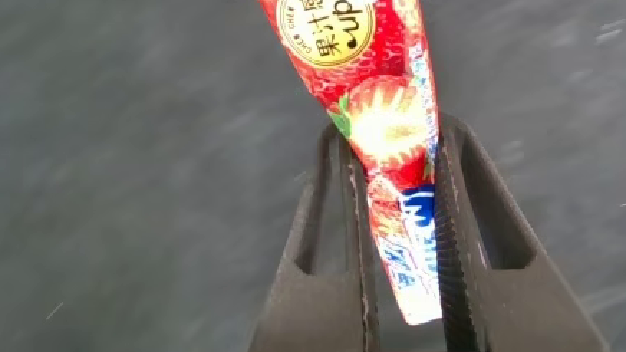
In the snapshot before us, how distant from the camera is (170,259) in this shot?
0.208 meters

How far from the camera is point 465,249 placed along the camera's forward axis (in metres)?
0.076

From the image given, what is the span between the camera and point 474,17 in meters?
0.196

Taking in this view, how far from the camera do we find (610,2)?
21.1 centimetres

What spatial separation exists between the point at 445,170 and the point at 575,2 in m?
0.171

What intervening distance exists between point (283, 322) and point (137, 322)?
6.59 inches

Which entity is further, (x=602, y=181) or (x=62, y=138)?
(x=602, y=181)

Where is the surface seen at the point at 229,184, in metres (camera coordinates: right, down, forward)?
(-0.035, 0.003, 0.200)

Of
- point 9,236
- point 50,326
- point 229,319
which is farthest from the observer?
point 229,319

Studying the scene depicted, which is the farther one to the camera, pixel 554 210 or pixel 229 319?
pixel 554 210

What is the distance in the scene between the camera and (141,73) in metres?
0.172

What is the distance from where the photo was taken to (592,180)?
0.258 metres

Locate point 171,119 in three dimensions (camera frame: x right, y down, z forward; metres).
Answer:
(-0.054, -0.022, 0.182)

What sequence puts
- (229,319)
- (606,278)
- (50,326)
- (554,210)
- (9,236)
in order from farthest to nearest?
(606,278), (554,210), (229,319), (50,326), (9,236)

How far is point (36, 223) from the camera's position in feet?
0.611

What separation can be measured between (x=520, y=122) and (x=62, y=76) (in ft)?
0.664

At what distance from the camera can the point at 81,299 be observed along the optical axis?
0.204m

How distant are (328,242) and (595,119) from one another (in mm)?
222

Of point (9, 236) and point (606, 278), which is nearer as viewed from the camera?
point (9, 236)

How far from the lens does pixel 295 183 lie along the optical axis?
208 mm

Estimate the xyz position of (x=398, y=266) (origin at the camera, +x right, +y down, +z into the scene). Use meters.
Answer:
(0.022, 0.023, 0.119)

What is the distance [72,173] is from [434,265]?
13.9cm

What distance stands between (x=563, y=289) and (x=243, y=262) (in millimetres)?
165
